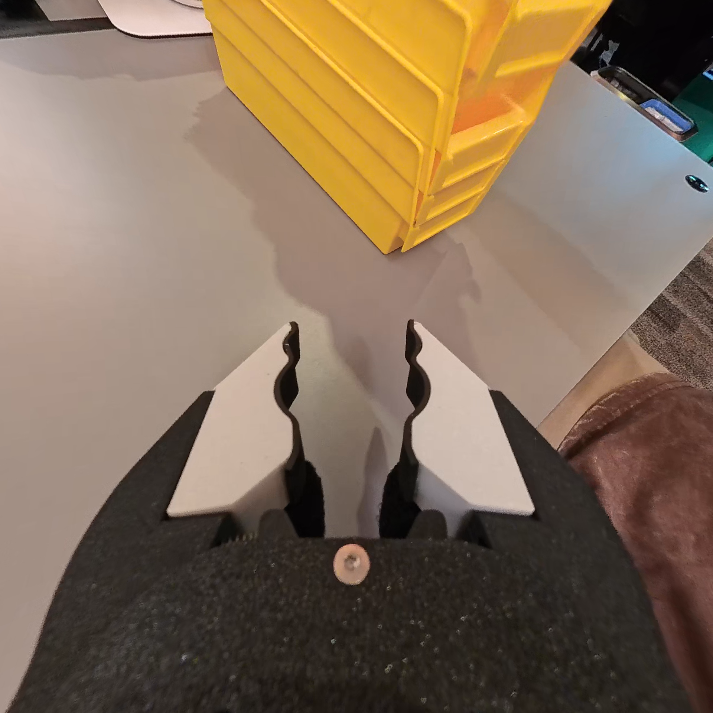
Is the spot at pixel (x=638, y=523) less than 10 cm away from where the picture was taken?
Nope.
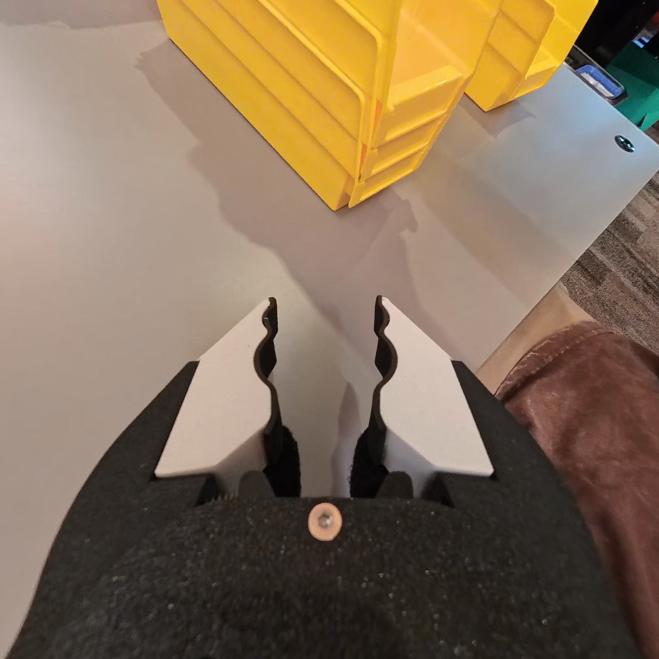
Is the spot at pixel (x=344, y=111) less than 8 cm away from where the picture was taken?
Nope.
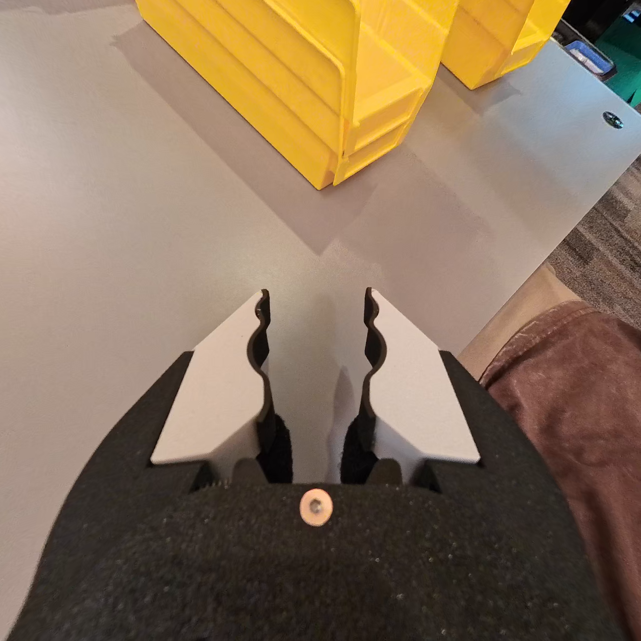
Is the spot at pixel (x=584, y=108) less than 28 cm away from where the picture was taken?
Nope.
